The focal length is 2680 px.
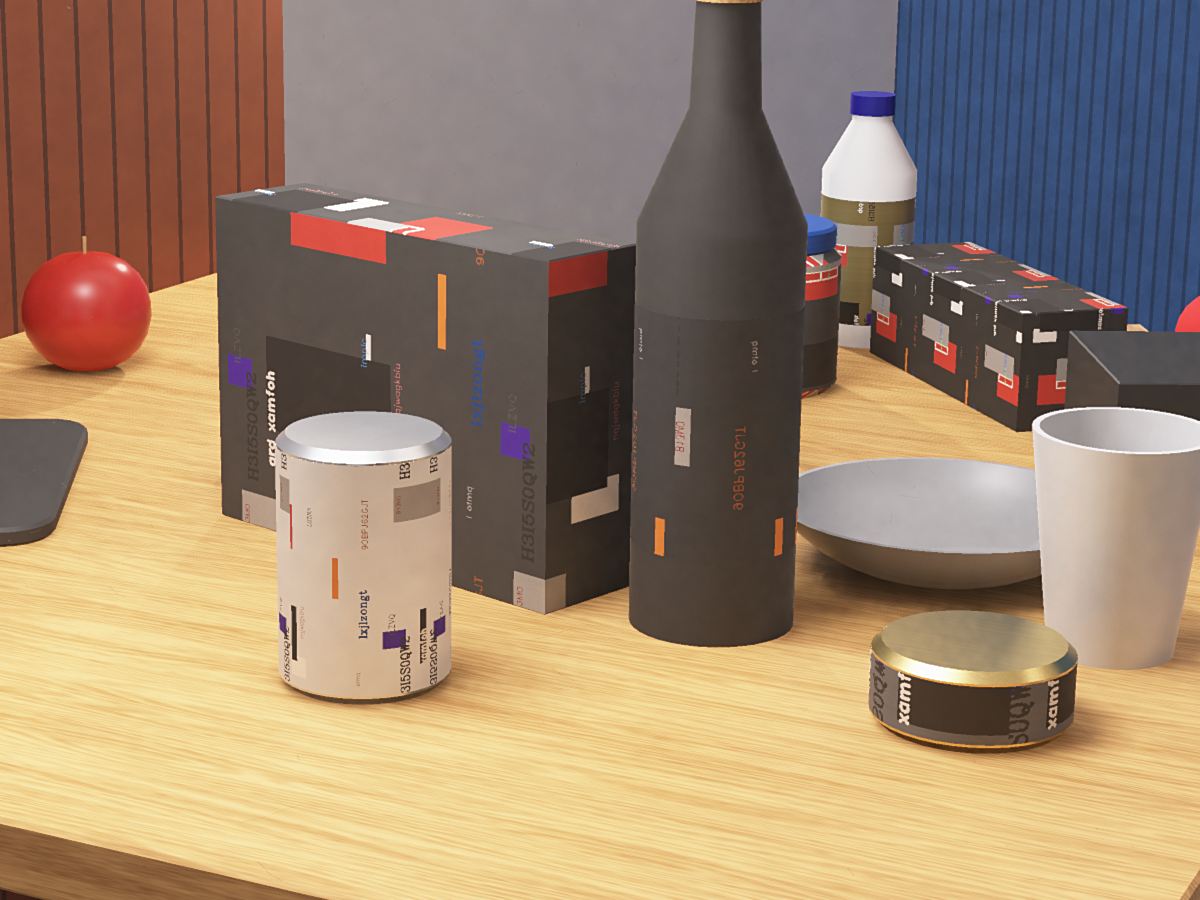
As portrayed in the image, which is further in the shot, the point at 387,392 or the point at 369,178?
the point at 369,178

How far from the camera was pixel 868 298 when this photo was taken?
1.777 m

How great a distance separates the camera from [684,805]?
102.5 centimetres

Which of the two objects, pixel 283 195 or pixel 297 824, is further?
pixel 283 195

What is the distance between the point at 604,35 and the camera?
4900mm

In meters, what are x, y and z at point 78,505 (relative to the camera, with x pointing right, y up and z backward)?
(-0.272, -0.029, -1.400)

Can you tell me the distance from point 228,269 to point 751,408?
0.315m

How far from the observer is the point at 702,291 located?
1.160m

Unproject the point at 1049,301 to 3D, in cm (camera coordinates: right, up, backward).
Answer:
(26.7, 8.8, -159.2)

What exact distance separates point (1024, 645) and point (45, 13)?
931mm

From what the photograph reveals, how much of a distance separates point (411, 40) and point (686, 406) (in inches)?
142.06

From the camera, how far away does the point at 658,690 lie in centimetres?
114.7

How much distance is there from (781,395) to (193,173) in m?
0.870

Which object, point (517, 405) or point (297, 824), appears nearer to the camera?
point (297, 824)

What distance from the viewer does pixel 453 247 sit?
1.236 meters

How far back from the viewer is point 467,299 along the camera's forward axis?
123.6cm

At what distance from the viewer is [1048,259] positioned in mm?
4948

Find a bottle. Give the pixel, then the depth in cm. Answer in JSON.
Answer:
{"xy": [867, 204], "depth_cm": 176.0}
